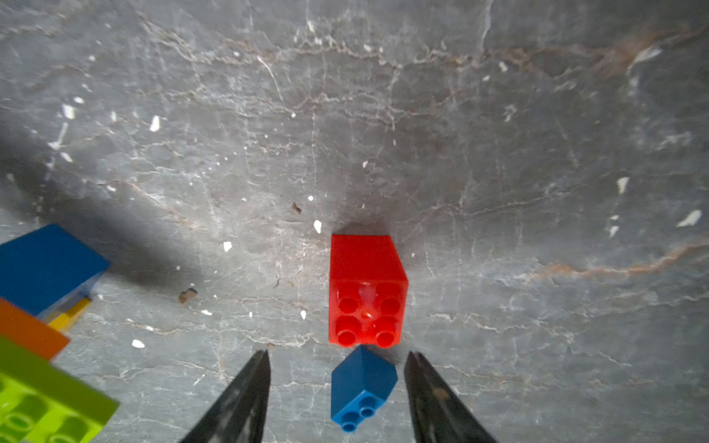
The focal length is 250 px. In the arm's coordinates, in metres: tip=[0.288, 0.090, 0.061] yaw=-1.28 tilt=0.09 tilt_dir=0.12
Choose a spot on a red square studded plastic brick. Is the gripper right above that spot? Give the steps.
Red square studded plastic brick: pixel (367, 275)
Going straight down, the gripper lands at: (342, 339)
Error right in the picture ≈ 0.010 m
Error up in the picture ≈ 0.026 m
Picture right, in the arm's axes = (cos(yaw), sin(yaw)) = (cos(-1.28), sin(-1.28)) = (0.287, -0.958)
Picture up, in the arm's axes = (-sin(yaw), cos(yaw)) = (0.958, 0.287)
Move = error right · picture right + error up · picture up = 0.010 · (0.287, -0.958) + 0.026 · (0.958, 0.287) = (0.028, -0.002) m
Goal = tip + move = (0.288, 0.090) + (0.028, -0.002) = (0.316, 0.088) m
Length of the move = √(0.028² + (-0.002)²) = 0.028 m
Lined up (within 0.02 m)? 0.028 ≥ 0.02, so no
